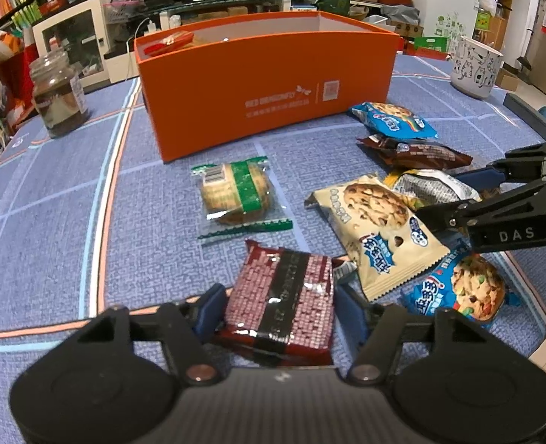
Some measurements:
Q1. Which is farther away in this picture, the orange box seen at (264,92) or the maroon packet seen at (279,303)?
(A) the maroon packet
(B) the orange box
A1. B

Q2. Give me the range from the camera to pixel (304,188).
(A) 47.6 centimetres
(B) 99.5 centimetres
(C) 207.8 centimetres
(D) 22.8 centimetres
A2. D

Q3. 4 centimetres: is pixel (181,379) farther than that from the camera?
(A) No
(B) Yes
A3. B

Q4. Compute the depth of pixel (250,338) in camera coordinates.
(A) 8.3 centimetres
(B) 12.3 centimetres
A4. B

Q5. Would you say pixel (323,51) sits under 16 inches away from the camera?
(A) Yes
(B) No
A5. A

